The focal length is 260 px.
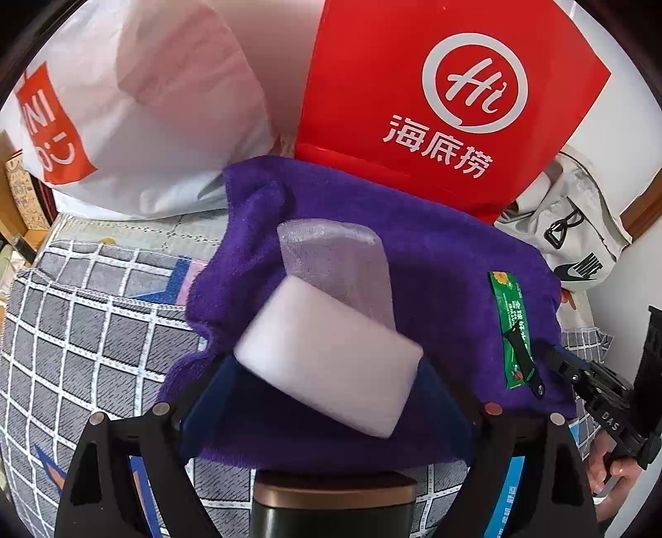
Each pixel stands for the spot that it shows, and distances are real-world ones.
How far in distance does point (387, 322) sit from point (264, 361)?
0.105 m

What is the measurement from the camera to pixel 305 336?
0.111 metres

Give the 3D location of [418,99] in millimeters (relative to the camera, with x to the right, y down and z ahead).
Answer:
(65, -133, 135)

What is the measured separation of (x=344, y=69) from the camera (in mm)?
124

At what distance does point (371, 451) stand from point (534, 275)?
0.896 feet

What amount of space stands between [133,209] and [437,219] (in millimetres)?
263

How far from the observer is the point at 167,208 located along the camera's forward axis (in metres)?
0.158

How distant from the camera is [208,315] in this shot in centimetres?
12.2

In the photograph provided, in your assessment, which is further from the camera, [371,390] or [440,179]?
[440,179]

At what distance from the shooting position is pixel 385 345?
11.7cm

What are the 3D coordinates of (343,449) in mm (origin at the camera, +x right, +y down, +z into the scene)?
(8, 84, 113)

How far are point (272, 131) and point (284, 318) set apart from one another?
16.8 cm

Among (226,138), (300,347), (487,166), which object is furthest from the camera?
(487,166)

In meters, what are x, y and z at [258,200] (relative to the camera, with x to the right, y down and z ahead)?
(-0.049, -0.062, 0.170)

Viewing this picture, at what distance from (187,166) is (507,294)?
0.312 metres

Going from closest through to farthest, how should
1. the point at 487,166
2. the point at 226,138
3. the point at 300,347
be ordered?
the point at 300,347 < the point at 226,138 < the point at 487,166

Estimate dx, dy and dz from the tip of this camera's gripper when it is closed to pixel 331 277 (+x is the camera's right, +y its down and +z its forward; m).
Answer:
(0.003, -0.042, 0.039)

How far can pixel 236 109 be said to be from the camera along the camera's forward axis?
13.4 centimetres

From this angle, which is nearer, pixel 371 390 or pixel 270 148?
pixel 371 390

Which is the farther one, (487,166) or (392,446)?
(487,166)

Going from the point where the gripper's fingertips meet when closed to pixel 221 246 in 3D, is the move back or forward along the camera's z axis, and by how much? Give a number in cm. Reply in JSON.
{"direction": "forward", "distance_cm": 2.4}

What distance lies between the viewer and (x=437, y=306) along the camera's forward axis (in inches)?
8.05

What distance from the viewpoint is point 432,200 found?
21.8 cm

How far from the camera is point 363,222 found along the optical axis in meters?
0.212

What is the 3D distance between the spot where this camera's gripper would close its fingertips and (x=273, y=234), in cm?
8.9

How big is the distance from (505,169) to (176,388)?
0.289 metres

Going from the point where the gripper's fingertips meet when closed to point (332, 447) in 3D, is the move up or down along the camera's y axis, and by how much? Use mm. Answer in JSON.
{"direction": "down", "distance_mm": 47}
